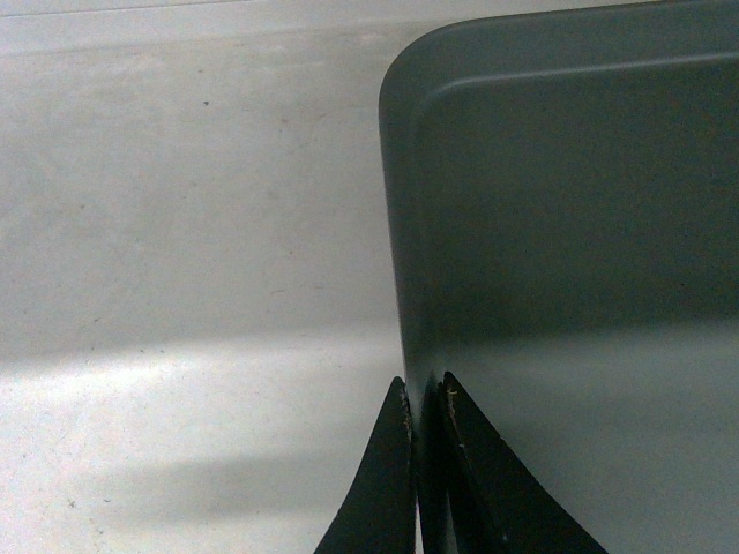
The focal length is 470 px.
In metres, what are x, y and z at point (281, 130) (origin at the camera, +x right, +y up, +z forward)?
(-0.055, 0.087, 0.263)

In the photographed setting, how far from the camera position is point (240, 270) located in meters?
0.216

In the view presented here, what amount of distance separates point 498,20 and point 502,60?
0.011 m

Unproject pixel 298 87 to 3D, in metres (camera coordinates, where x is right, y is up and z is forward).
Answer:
(-0.049, 0.121, 0.283)

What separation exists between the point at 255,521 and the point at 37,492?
0.275 ft

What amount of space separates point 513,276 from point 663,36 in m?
0.096

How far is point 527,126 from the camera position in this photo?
14.1 centimetres

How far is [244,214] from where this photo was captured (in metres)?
0.233

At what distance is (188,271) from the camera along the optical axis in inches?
8.53

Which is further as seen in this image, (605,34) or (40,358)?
(40,358)

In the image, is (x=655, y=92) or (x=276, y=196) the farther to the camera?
(x=276, y=196)

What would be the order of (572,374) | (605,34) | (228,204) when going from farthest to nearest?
(228,204) → (605,34) → (572,374)

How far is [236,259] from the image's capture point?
0.719 feet

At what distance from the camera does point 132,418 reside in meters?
0.177

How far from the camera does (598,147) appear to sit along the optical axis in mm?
137

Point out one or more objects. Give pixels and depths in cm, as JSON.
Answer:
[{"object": "white shelf board", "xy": [185, 232], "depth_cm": 22.8}, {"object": "tray", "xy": [576, 289], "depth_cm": 11.4}]

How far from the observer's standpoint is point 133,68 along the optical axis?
11.75 inches

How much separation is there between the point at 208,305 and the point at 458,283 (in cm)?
13.3
